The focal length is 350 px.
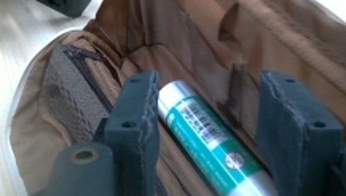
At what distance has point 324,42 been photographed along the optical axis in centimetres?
11.0

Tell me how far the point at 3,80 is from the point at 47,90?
0.080m

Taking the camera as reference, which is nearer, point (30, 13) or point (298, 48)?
point (298, 48)

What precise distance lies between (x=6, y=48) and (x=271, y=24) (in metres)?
0.233

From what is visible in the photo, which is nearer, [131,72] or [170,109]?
[170,109]

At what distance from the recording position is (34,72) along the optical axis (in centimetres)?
21.0

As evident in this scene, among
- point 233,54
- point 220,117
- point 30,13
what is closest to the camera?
point 233,54

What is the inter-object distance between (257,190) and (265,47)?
64mm

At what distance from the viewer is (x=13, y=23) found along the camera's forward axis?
0.983 ft

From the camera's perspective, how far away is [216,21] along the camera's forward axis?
0.466ft

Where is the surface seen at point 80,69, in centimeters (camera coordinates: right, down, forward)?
(-4.8, -1.5, 17.9)

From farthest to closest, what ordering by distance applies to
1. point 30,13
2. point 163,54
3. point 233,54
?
1. point 30,13
2. point 163,54
3. point 233,54

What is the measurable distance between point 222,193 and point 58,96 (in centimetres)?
9.9

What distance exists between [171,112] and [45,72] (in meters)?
0.083

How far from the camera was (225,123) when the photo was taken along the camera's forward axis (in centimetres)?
18.2

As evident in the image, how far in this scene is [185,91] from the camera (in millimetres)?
193

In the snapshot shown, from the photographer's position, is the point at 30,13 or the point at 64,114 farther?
the point at 30,13

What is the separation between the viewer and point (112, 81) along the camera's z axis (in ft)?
0.608

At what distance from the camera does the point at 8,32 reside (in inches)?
11.54

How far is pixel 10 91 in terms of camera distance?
0.254 meters

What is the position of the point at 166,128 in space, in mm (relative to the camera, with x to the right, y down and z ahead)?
(-3, 17, 197)

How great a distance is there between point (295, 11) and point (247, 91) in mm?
50

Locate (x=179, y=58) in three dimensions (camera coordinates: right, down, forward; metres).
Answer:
(0.004, -0.026, 0.220)
